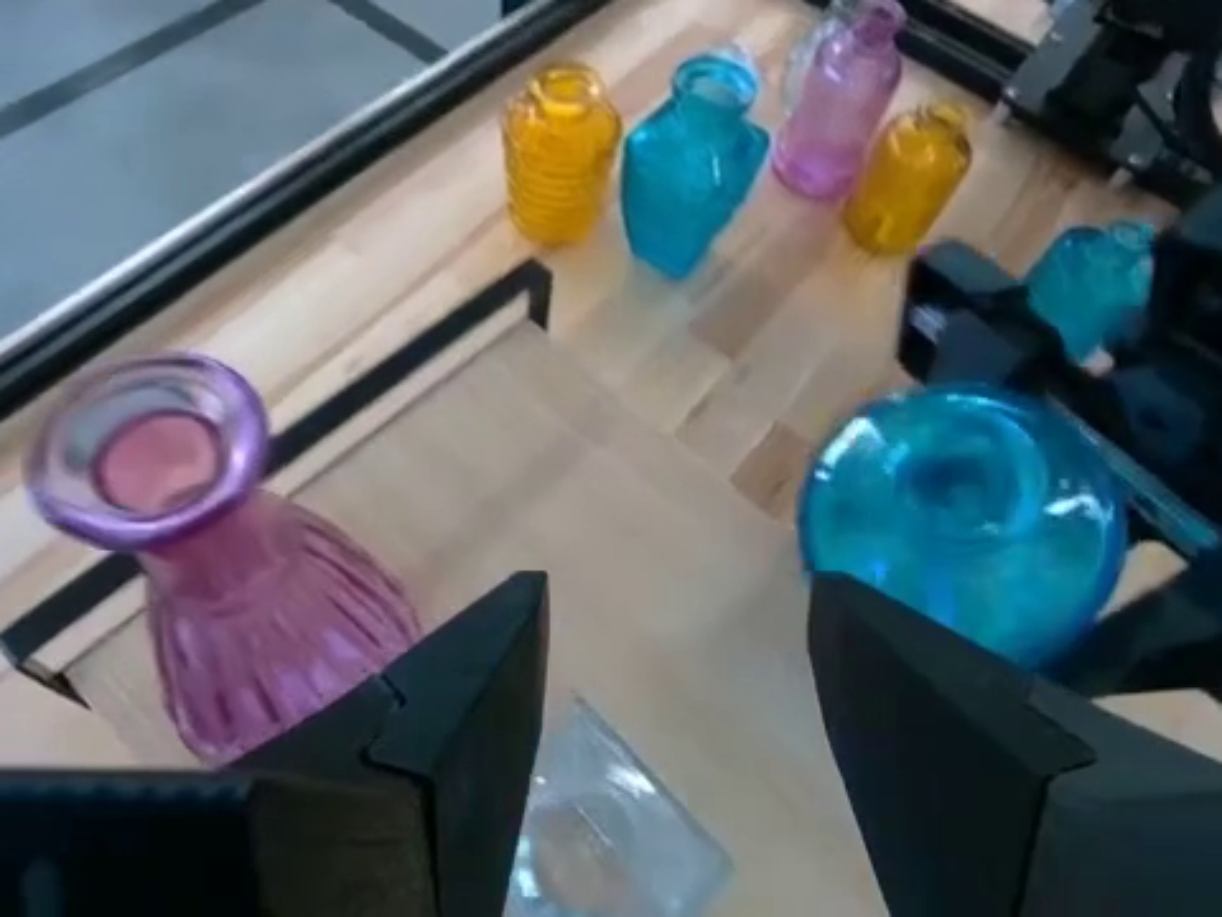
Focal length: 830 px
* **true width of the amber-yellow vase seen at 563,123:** 6.6cm
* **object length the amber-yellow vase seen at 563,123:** 10.7cm
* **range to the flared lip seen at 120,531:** 12.2cm
